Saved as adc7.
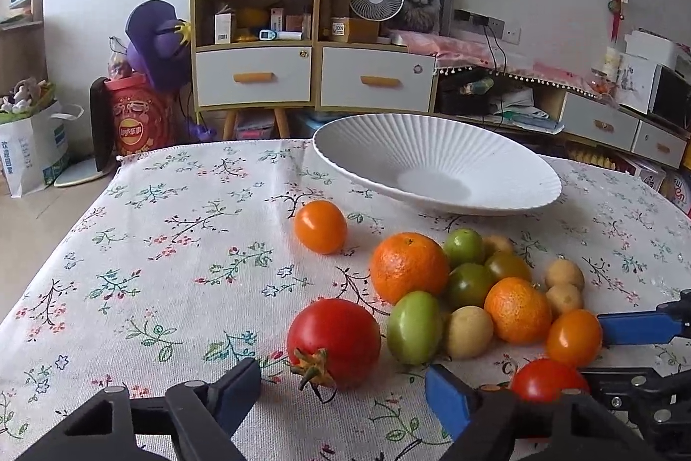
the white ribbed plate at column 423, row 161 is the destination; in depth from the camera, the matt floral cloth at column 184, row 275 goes farther
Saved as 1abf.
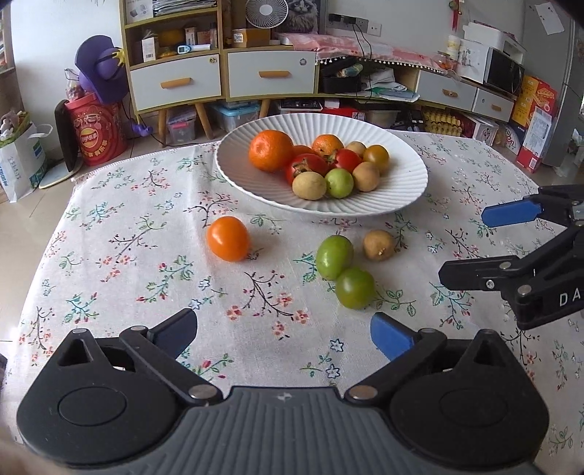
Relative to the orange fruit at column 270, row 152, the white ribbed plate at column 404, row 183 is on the right in the image.
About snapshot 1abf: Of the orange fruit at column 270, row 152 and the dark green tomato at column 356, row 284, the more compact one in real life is the dark green tomato.
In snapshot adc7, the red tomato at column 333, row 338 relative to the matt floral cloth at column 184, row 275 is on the right.
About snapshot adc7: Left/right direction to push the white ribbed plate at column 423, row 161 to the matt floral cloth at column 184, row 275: left.
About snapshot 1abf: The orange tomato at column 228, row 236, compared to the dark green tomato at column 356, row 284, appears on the left side in the image.
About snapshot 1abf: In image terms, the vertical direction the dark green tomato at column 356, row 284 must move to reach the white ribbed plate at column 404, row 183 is up.
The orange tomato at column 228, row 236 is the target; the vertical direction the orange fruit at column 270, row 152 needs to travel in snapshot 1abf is down.
